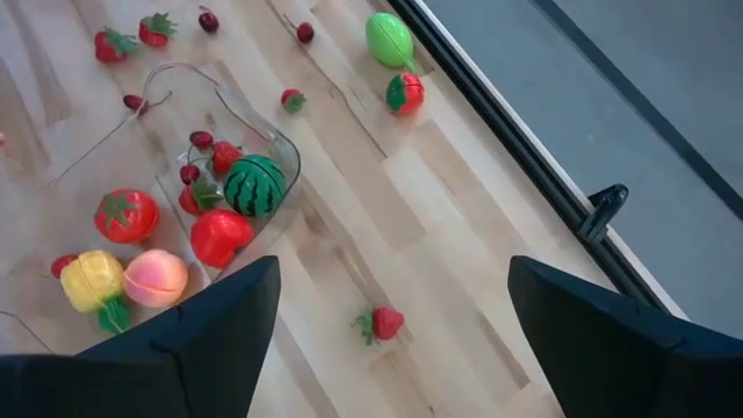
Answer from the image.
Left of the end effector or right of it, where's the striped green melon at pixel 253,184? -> left
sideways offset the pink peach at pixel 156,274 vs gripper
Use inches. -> 8.1 inches left
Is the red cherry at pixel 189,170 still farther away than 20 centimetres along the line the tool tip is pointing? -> yes
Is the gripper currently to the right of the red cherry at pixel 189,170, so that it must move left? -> yes
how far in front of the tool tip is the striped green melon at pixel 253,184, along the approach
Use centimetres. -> approximately 24.7 centimetres
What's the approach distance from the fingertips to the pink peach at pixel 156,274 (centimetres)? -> approximately 20.5 centimetres
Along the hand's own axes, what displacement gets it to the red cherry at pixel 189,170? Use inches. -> 8.1 inches left, 2.0 inches down, 11.8 inches forward
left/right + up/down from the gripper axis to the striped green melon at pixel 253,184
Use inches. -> 4.8 inches left, 2.0 inches down
